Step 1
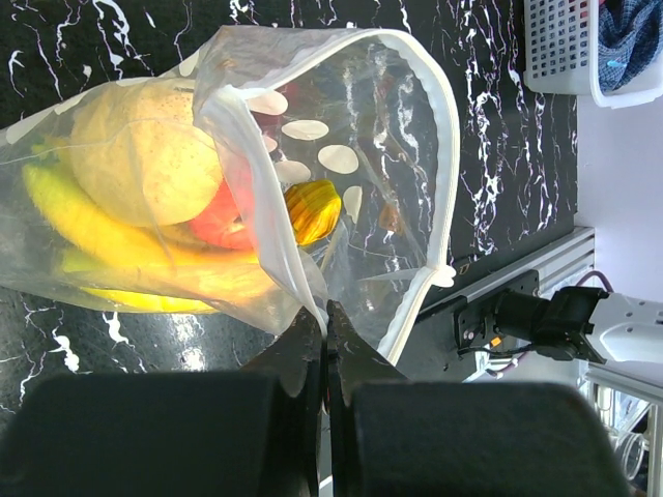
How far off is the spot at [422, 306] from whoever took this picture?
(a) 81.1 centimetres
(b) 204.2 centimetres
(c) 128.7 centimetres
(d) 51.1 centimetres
d
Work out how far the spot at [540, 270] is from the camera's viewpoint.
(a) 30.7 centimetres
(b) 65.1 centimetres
b
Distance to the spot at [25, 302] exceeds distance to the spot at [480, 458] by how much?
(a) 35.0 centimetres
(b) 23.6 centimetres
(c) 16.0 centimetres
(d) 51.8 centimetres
b
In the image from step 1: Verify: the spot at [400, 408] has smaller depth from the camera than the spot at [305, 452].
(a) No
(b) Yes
b
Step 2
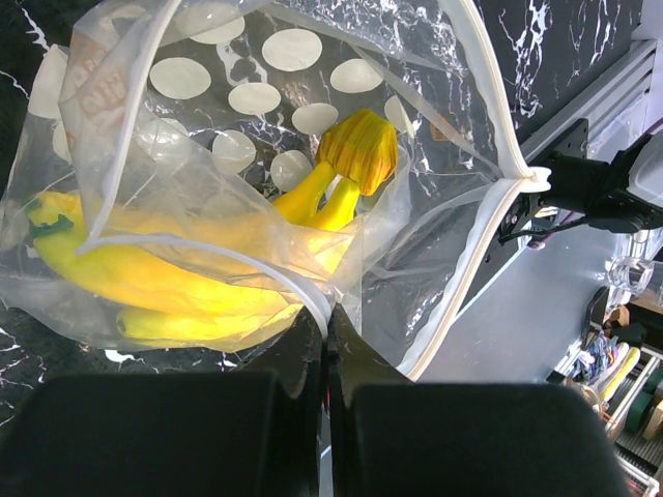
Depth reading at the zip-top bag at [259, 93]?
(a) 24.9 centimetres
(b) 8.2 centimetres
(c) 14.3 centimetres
a
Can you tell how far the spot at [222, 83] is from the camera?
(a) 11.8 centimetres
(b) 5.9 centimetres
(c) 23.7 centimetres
c
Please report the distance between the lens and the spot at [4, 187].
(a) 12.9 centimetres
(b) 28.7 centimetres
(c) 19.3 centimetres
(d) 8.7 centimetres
c
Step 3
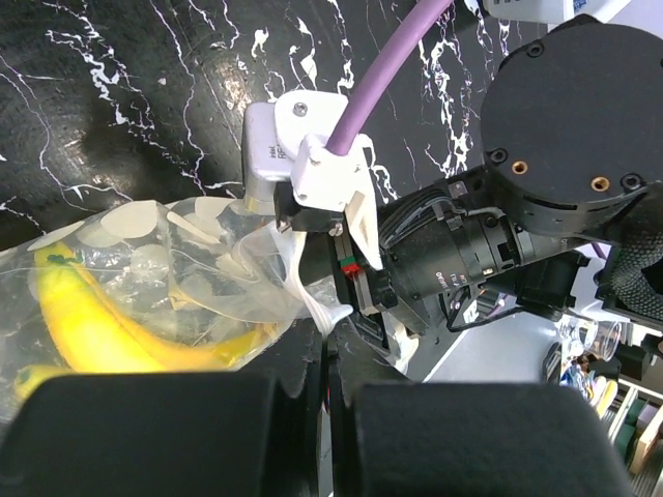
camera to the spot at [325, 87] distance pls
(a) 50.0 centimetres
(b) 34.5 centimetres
b
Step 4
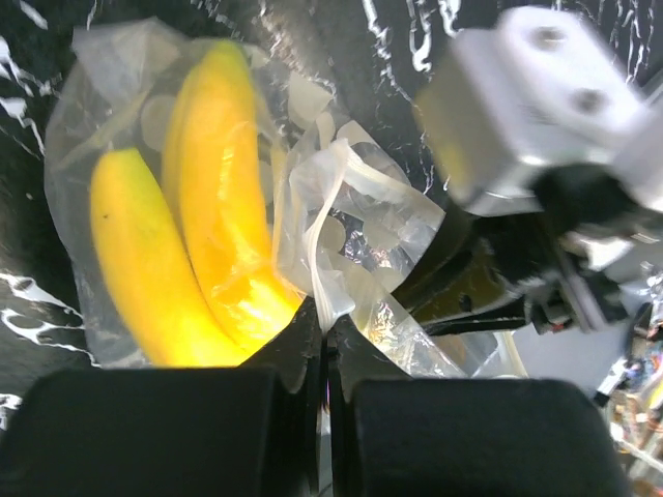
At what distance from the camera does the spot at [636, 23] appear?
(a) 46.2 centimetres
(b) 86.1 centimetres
a
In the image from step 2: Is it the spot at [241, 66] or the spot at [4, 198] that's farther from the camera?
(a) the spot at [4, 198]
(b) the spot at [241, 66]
b
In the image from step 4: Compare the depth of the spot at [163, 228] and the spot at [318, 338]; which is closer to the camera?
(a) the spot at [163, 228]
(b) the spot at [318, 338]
b
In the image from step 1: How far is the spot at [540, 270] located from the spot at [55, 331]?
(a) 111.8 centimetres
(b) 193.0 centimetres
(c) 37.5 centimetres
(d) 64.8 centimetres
d
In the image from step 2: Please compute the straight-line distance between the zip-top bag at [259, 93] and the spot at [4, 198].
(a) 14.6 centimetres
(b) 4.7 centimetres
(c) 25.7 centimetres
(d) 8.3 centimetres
a
